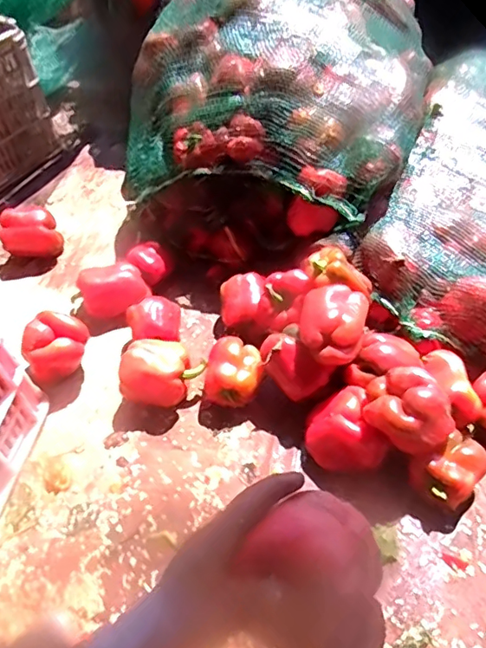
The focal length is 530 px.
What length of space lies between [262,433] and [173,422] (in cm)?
14.4

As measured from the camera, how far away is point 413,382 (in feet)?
2.177

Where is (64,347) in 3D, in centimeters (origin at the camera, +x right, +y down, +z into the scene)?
(-27.4, 3.7, 83.0)

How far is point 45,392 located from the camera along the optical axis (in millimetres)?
850

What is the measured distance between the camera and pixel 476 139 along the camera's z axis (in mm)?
940

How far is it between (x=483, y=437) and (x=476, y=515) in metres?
0.122

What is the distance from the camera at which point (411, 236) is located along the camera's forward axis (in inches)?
33.15

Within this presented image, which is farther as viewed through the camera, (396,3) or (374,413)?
(396,3)

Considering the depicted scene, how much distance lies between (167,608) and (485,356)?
2.101 feet

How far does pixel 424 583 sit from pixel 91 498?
1.493 ft

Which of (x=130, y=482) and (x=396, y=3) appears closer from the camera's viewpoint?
(x=130, y=482)

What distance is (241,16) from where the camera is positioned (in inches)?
35.98

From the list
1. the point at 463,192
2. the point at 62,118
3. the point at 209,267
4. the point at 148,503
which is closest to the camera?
the point at 148,503

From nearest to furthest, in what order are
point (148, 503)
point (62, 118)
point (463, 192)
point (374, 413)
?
point (374, 413), point (148, 503), point (463, 192), point (62, 118)

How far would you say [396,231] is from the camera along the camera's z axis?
846 mm

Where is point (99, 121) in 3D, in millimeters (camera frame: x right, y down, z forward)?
(-385, -542, 1449)

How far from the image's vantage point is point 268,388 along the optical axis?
82.6 centimetres

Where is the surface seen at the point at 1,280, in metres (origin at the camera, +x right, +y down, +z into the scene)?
(-0.476, -0.086, 1.068)

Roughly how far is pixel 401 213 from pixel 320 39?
1.049 feet

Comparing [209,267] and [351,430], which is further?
[209,267]

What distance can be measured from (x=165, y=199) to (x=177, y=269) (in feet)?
0.442

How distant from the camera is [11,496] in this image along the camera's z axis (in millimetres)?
749

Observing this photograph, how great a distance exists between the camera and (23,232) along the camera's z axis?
1.024 metres
